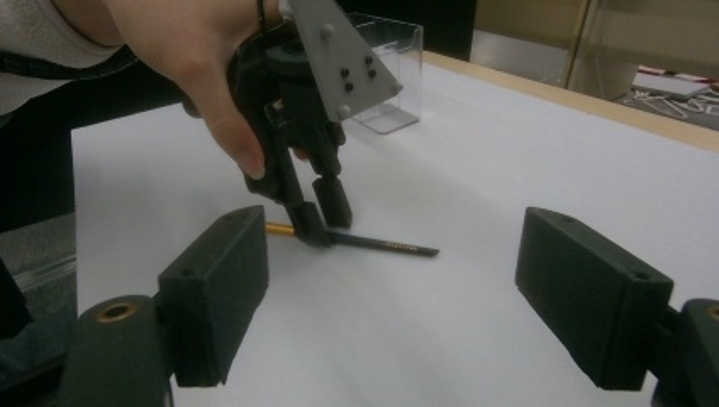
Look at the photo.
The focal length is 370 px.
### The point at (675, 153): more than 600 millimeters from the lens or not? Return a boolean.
false

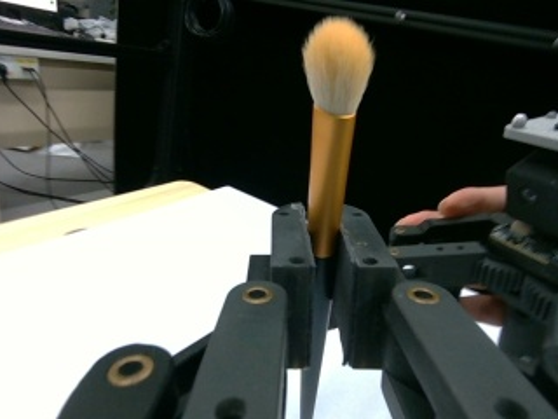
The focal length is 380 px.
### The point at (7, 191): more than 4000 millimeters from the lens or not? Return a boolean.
false

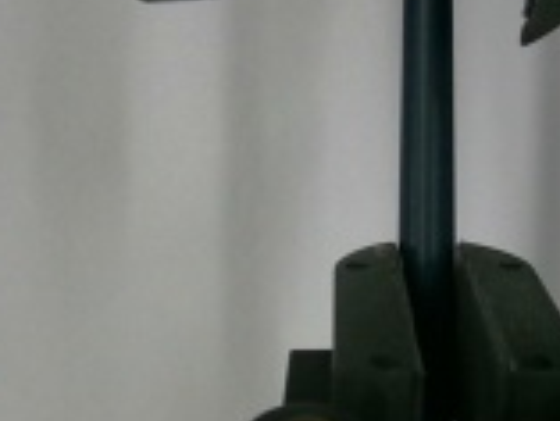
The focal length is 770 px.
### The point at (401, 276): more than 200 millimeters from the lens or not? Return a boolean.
false

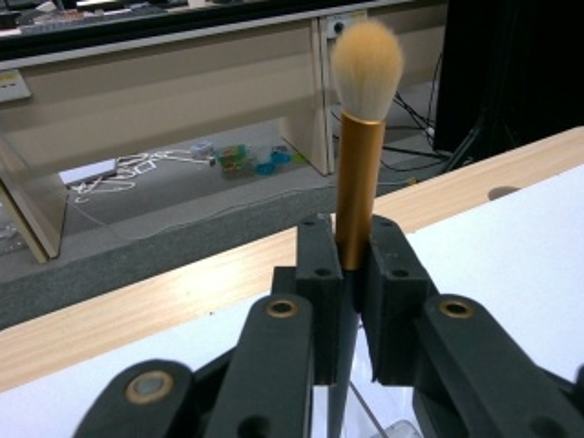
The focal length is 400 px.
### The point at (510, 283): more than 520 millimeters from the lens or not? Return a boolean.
false

